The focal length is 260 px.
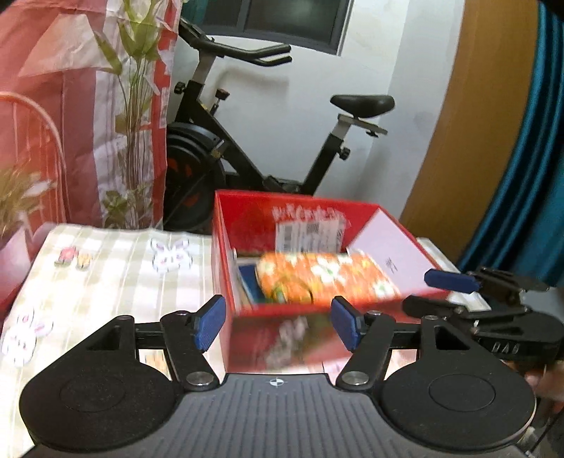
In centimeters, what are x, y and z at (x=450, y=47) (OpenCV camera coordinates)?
(56.1, -62.2, 54.1)

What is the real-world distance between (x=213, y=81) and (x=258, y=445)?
52.65 inches

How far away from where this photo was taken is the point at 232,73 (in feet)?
3.458

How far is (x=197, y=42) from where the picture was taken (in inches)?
23.80

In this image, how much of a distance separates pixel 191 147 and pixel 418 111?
2.927 ft

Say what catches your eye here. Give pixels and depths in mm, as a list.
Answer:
- orange roll (324, 278): 368 mm
- red box (243, 208): 406 mm

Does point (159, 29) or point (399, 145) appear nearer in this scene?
point (159, 29)

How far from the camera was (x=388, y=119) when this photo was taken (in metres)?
1.047

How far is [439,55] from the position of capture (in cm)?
62.4

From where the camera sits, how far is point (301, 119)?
1168mm

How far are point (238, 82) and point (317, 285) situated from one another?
1.106m

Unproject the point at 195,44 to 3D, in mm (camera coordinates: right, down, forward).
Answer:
(-250, -588, 611)

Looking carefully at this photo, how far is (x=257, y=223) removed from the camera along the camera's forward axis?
42.7 cm

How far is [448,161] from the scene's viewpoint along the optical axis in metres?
0.643

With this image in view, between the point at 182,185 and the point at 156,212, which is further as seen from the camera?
the point at 182,185

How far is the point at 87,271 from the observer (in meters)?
0.346

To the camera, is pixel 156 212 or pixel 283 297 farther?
pixel 156 212

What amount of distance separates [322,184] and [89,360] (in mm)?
1361
